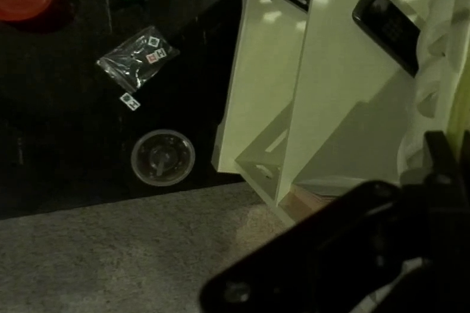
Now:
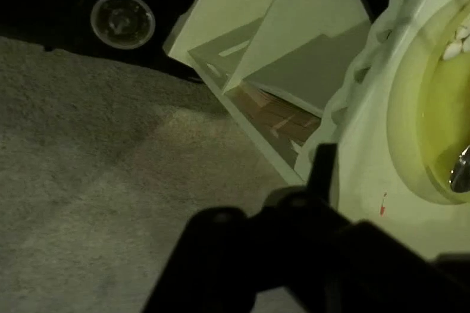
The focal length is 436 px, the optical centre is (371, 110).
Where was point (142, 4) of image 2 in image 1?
[176, 134]
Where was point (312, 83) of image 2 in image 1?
[366, 157]
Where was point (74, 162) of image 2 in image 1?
[173, 293]
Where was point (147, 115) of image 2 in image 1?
[224, 224]
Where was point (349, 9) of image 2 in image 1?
[376, 64]
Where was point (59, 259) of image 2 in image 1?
out of view
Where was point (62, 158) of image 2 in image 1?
[161, 293]
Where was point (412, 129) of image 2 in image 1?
out of view
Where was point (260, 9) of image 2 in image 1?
[290, 91]
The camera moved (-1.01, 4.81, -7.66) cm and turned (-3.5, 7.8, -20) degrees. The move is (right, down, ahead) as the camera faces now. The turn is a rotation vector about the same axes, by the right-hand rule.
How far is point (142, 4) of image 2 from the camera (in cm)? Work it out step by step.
In image 1: (176, 134)
Lens distortion: small
With the camera's turn undone = (176, 134) rotated by (3.5, -7.8, 20) degrees = (109, 24)
Parallax in x = 109 − 142 = -33 px
Pixels from centre = 109 − 371 = -262 px
Depth = (focal length × move right − pixels from centre × move ahead) / parallax = (436 × (-1.01) − (-262) × (-7.66)) / (-33) = (-440.36 − 2006.92) / (-33) = -2447.28 / (-33) = 74.2 cm
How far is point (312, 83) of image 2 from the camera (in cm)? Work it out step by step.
In image 1: (366, 157)
Lens distortion: small
With the camera's turn undone = (366, 157) rotated by (3.5, -7.8, 20) degrees = (296, 116)
Parallax in y = 116 − 83 = 33 px
Pixels from centre = 116 − 110 = 6 px
Depth = (focal length × move down − pixels from centre × move ahead) / parallax = (436 × 4.81 − 6 × (-7.66)) / 33 = (2097.16 − (-45.96)) / 33 = 2143.12 / 33 = 64.9 cm
